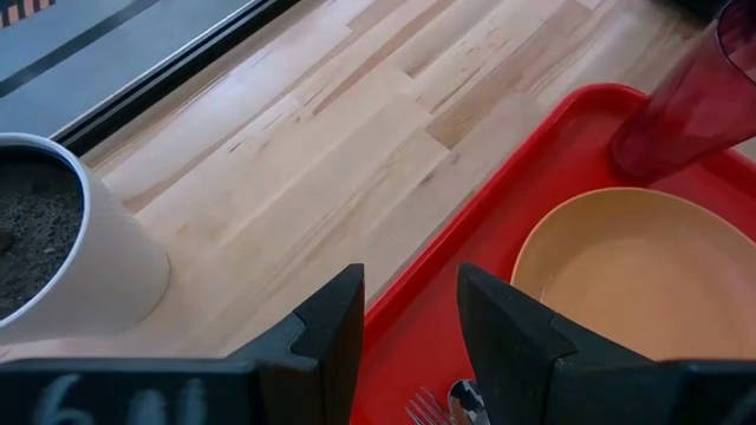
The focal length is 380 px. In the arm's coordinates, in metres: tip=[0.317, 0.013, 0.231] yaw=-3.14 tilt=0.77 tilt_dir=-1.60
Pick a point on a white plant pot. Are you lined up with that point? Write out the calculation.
White plant pot: at (100, 294)
Where the gripper would land if lowered vertically: (384, 351)
Gap right in the image ≈ -0.194 m
Gap up in the image ≈ 0.028 m
Image right, in the arm's axes = (cos(yaw), sin(yaw)) = (cos(-3.14), sin(-3.14)) = (-1.000, -0.002)
Image up, in the arm's axes = (-sin(yaw), cos(yaw)) = (0.002, -1.000)
Move = gap right * image right + gap up * image up = -0.194 * (-1.000, -0.002) + 0.028 * (0.002, -1.000) = (0.194, -0.028) m
Target = tip + move = (0.317, 0.013) + (0.194, -0.028) = (0.511, -0.015) m
Length of the move = sqrt(0.194^2 + (-0.028)^2) = 0.196 m
Lined up (within 0.02 m)? 0.196 >= 0.02, so no
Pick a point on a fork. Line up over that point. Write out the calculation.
Fork: at (421, 401)
Where the gripper would land if lowered vertically: (384, 351)
Gap right in the image ≈ 0.031 m
Gap up in the image ≈ -0.039 m
Image right, in the arm's axes = (cos(yaw), sin(yaw)) = (cos(-3.14), sin(-3.14)) = (-1.000, -0.002)
Image up, in the arm's axes = (-sin(yaw), cos(yaw)) = (0.002, -1.000)
Move = gap right * image right + gap up * image up = 0.031 * (-1.000, -0.002) + (-0.039) * (0.002, -1.000) = (-0.031, 0.039) m
Target = tip + move = (0.317, 0.013) + (-0.031, 0.039) = (0.286, 0.052) m
Length of the move = sqrt((-0.031)^2 + 0.039^2) = 0.050 m
Lined up before the move (within 0.02 m)? 0.050 >= 0.02, so no
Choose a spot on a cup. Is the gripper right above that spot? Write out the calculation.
Cup: at (693, 119)
Where the gripper would land if lowered vertically: (384, 351)
Gap right in the image ≈ 0.242 m
Gap up in the image ≈ 0.165 m
Image right, in the arm's axes = (cos(yaw), sin(yaw)) = (cos(-3.14), sin(-3.14)) = (-1.000, -0.002)
Image up, in the arm's axes = (-sin(yaw), cos(yaw)) = (0.002, -1.000)
Move = gap right * image right + gap up * image up = 0.242 * (-1.000, -0.002) + 0.165 * (0.002, -1.000) = (-0.242, -0.165) m
Target = tip + move = (0.317, 0.013) + (-0.242, -0.165) = (0.075, -0.152) m
Length of the move = sqrt((-0.242)^2 + (-0.165)^2) = 0.293 m
Lined up (within 0.02 m)? 0.293 >= 0.02, so no
